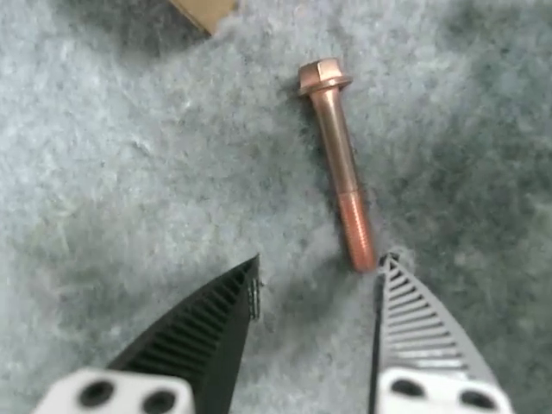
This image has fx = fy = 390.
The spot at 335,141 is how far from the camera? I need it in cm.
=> 14.0cm
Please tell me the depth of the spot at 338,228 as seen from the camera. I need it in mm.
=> 151mm
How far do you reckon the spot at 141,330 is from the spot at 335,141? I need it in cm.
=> 11.5cm
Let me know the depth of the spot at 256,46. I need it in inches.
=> 5.9in
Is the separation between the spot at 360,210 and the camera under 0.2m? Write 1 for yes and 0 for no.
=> 1
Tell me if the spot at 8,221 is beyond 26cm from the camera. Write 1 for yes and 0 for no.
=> 0
